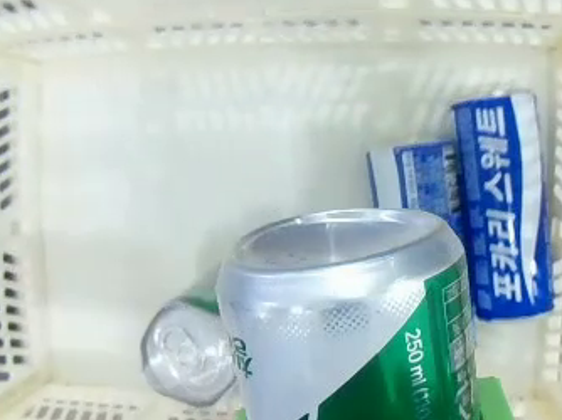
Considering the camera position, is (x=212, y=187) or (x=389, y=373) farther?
(x=212, y=187)

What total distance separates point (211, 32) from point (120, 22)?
0.06 m

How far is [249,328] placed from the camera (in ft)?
0.37

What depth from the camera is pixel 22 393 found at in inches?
15.66

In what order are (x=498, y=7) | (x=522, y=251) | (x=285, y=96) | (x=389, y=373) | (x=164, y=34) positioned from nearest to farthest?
(x=389, y=373) < (x=498, y=7) < (x=522, y=251) < (x=164, y=34) < (x=285, y=96)

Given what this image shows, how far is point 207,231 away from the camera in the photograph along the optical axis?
16.05 inches

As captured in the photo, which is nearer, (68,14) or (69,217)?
(68,14)

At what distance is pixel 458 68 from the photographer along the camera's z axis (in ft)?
1.21

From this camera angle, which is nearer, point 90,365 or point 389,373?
point 389,373

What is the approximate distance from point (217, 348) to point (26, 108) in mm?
247

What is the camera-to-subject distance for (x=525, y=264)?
1.058ft

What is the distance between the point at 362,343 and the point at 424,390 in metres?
0.01

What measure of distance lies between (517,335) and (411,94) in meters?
0.17

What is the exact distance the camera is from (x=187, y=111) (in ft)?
1.32

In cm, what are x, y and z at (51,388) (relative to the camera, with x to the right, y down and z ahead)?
(-17.4, 13.0, 42.1)

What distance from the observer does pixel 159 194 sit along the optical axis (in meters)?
0.41

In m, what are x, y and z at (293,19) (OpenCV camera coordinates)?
(0.005, -0.102, 0.317)

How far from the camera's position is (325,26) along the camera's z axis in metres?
0.33

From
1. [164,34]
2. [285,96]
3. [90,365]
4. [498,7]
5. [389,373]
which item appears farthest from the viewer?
[90,365]

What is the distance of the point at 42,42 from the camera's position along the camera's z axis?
13.91 inches

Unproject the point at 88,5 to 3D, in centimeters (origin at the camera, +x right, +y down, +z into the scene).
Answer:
(-9.3, -9.7, 27.3)

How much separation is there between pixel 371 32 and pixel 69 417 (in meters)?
0.31

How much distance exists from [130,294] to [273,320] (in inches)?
13.10
